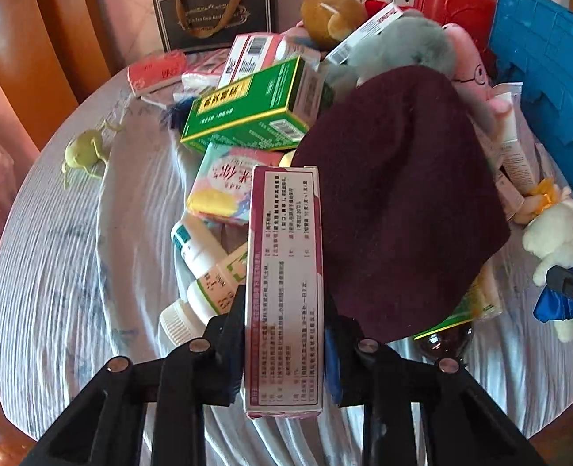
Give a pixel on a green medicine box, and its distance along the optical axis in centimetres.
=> (255, 107), 19 cm
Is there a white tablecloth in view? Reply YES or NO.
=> YES.
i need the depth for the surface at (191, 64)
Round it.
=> Roughly 48 cm.
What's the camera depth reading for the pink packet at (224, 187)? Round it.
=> Roughly 23 cm.
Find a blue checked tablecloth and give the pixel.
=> Not in view.
